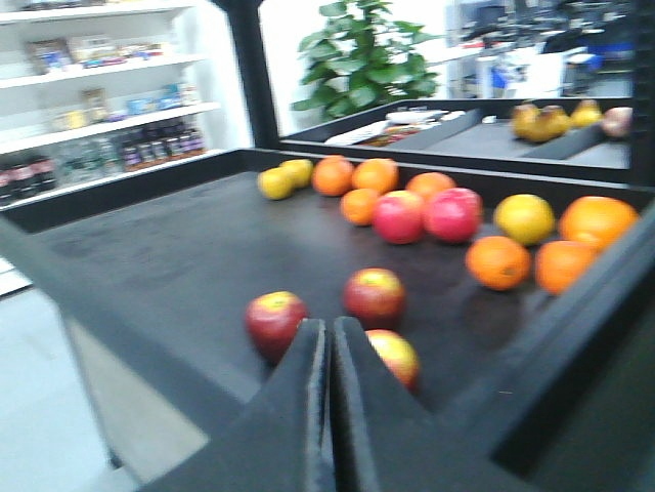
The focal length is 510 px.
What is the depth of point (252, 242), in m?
1.000
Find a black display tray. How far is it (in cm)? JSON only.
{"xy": [158, 256], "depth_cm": 98.6}
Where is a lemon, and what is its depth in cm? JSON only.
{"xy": [524, 215], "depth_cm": 79.4}
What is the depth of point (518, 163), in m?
1.062
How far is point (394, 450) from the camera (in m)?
0.068
